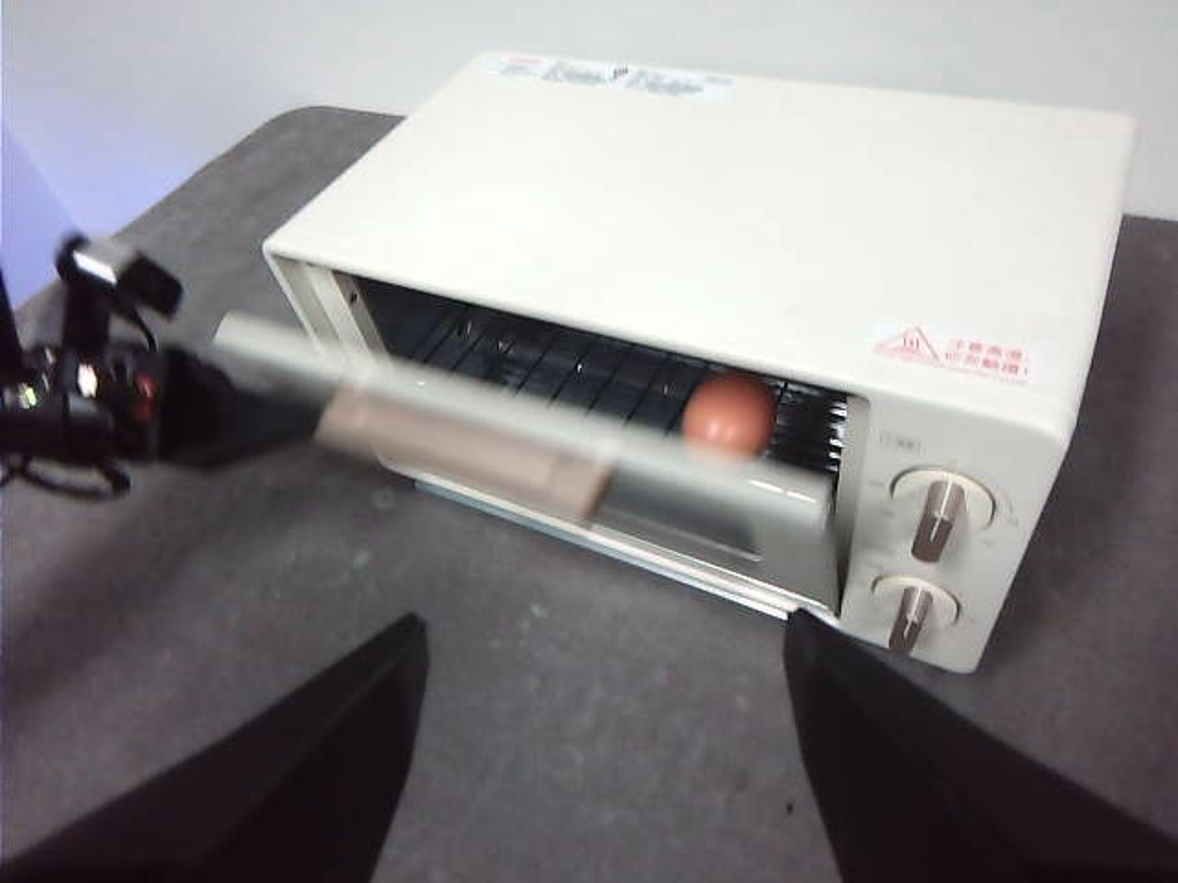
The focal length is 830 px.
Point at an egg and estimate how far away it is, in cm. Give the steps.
Pixel: (731, 411)
Edges: (689, 403), (772, 422)
Apparent span = √((772 - 689)² + (422 - 403)²) = 85 px
Real span ≈ 4.3 cm
Distance = focal length · real span / apparent span = 830 · 4.3 / 85 = 42.0 cm
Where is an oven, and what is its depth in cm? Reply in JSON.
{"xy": [737, 184], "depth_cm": 37.8}
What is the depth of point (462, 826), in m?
0.41
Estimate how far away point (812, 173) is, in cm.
37.5
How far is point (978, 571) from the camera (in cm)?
33.4
